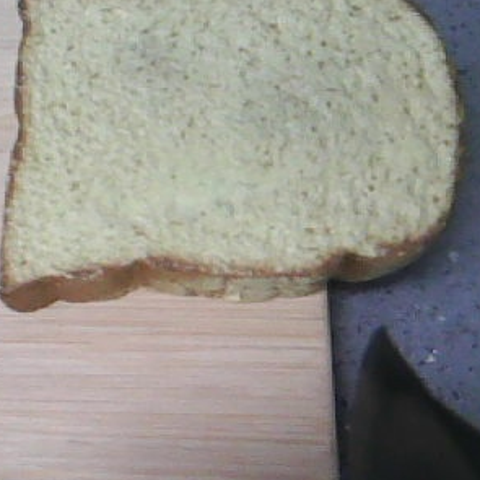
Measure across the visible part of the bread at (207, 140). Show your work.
True span ≈ 13.9 cm
Edges: (14, 149), (459, 129)
Span in pixels = √((459 − 14)² + (149 − 129)²) = 445 px
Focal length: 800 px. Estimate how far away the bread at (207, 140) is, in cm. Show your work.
Distance from the camera = focal length × true span / span in pixels = 800 × 13.9 / 445 = 25.0 cm
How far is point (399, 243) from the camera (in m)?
0.230
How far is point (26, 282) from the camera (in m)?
0.240
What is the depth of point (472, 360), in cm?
24.7
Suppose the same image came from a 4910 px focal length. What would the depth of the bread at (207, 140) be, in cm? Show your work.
Distance from the camera = focal length × true span / span in pixels = 4910 × 13.9 / 445 = 153.4 cm
